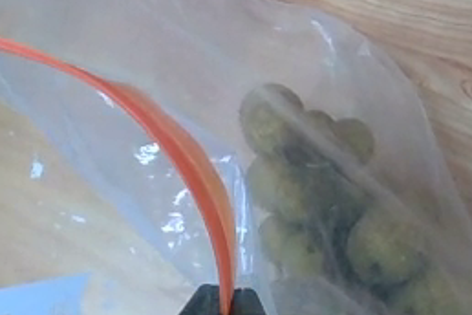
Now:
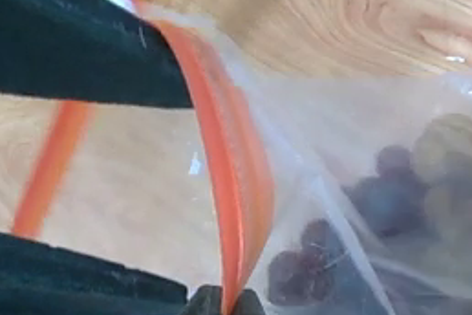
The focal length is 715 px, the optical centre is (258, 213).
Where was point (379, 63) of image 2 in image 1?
[209, 40]
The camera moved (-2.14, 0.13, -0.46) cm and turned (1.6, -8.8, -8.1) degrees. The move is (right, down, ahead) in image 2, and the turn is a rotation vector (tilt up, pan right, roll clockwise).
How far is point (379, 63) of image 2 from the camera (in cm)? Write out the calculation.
In image 1: (209, 40)
Lens distortion: small
Corrected for the turn = (209, 40) rotated by (-1.6, 8.8, 8.1) degrees = (342, 63)
Disparity in x = 342 − 379 = -37 px
Pixels from centre = 342 − 258 = 84 px
Depth = (focal length × move right − pixels from centre × move ahead) ÷ disparity = (715 × (-2.14) − 84 × (-0.46)) ÷ (-37) = (-1530.1 − (-38.64)) ÷ (-37) = -1491.46 ÷ (-37) = 40.3 cm
